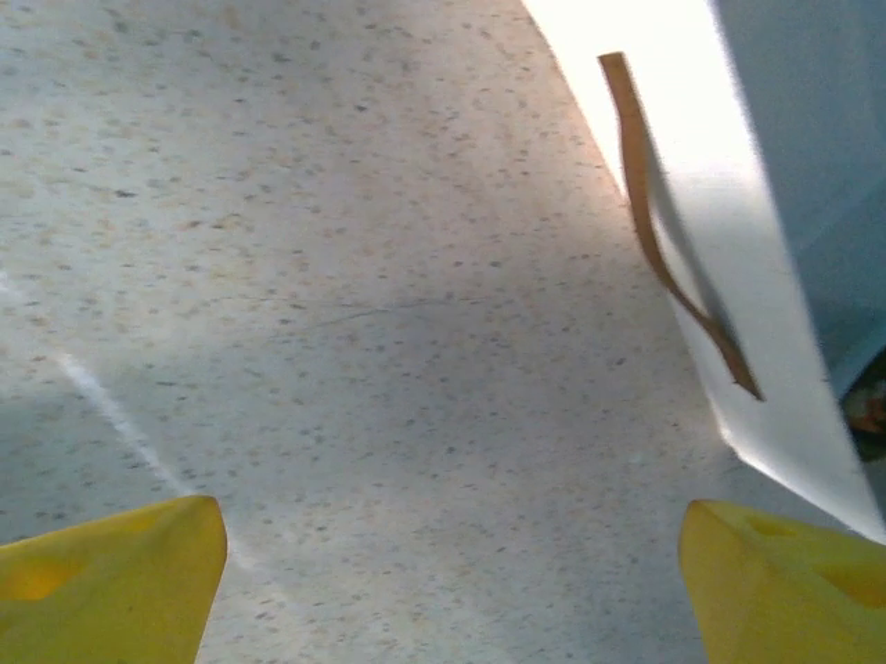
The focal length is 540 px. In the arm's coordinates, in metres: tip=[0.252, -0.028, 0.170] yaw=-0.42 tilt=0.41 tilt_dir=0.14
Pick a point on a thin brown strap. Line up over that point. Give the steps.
Thin brown strap: at (634, 134)
Going straight down, the gripper lands at: (325, 321)
Error right in the picture ≈ 0.115 m
Error up in the picture ≈ 0.078 m
Picture right, in the arm's axes = (cos(yaw), sin(yaw)) = (cos(-0.42), sin(-0.42)) = (0.913, -0.408)
Picture up, in the arm's axes = (-sin(yaw), cos(yaw)) = (0.408, 0.913)
Move = error right × picture right + error up × picture up = 0.115 × (0.913, -0.408) + 0.078 × (0.408, 0.913) = (0.137, 0.024) m
Goal = tip + move = (0.252, -0.028) + (0.137, 0.024) = (0.389, -0.004) m
Distance to move = √(0.137² + 0.024²) = 0.139 m
Already lined up (within 0.02 m)? 0.139 ≥ 0.02, so no
